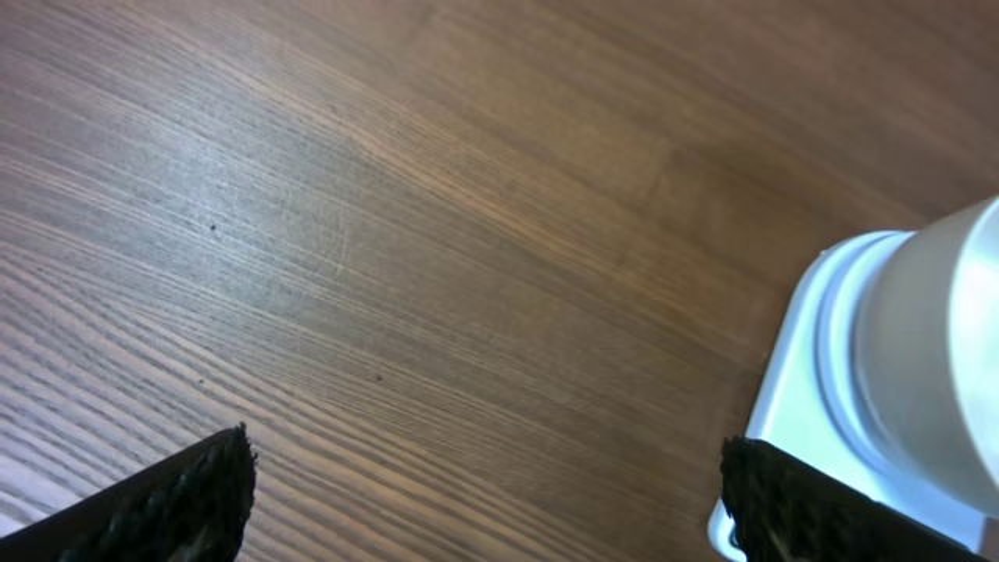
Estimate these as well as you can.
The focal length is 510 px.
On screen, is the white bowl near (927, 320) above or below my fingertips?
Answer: In the shot, the white bowl near (927, 320) is above the fingertips.
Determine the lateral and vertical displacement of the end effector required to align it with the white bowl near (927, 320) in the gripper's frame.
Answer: Shift 179 mm to the right and 34 mm down.
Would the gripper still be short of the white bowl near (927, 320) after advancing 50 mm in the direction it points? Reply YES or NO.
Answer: YES
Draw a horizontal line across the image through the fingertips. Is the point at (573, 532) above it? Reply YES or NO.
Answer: NO.
